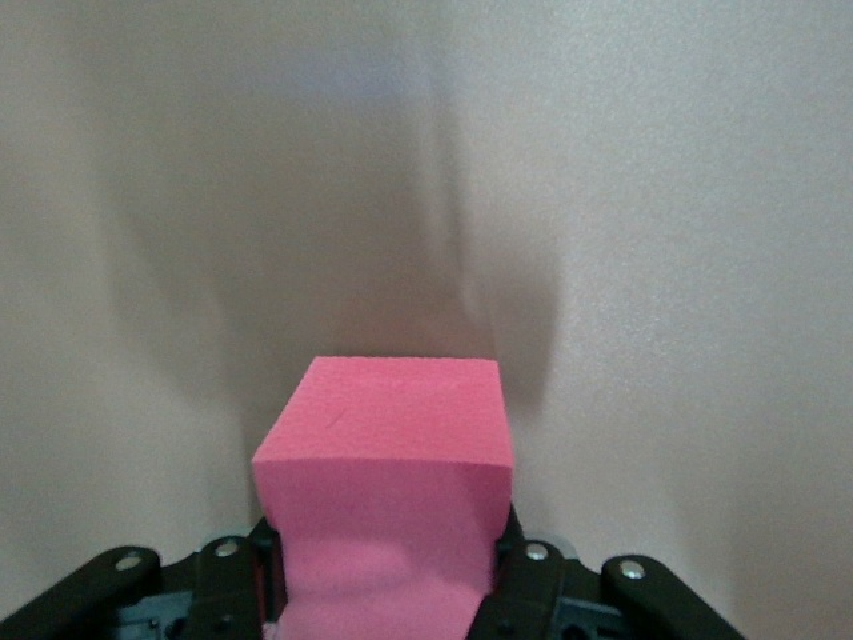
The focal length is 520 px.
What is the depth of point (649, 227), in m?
0.150
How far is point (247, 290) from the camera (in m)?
0.170
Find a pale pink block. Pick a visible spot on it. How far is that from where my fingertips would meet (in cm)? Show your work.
Where the fingertips would meet: pixel (398, 521), depth ≈ 16.4 cm
Pale pink block: pixel (383, 466), depth ≈ 11.7 cm
Ahead = object depth - fingertip depth = 11.7 - 16.4 = -4.7 cm
Right of the fingertips ≈ 0.0 cm
Down from the fingertips ≈ -3.0 cm
Total distance = sqrt(ahead^2 + right^2 + down^2) = sqrt((-4.7)^2 + 0.0^2 + (-3.0)^2) = 5.6 cm
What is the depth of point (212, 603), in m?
0.090
